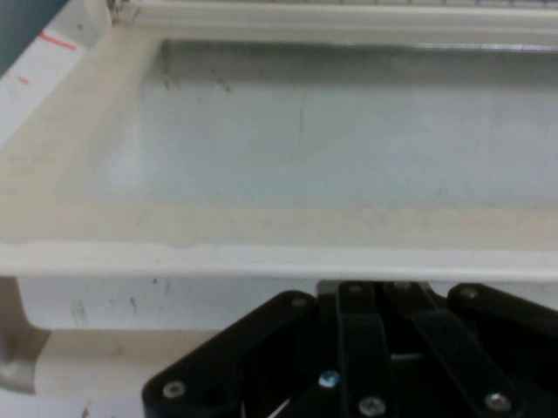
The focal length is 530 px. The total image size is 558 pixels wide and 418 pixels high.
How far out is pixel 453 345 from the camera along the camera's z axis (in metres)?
0.110

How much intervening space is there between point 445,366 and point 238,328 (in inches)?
1.93

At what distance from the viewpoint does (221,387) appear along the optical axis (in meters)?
0.106

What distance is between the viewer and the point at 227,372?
0.365 feet

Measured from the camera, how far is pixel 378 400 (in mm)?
95

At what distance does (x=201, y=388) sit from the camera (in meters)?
0.106

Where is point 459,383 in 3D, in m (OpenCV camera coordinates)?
(0.033, 0.032, 0.098)

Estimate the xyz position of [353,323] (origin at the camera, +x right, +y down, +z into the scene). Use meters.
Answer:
(0.017, 0.026, 0.120)

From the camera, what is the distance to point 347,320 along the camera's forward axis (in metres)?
0.121

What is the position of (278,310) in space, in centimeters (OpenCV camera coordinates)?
(0.0, 2.6, 13.6)

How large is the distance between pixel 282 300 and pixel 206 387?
0.040 m

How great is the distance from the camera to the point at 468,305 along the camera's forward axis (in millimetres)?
138

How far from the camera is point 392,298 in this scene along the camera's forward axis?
5.54 inches

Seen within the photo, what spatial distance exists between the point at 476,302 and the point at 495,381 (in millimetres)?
43

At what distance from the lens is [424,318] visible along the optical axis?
0.121 meters
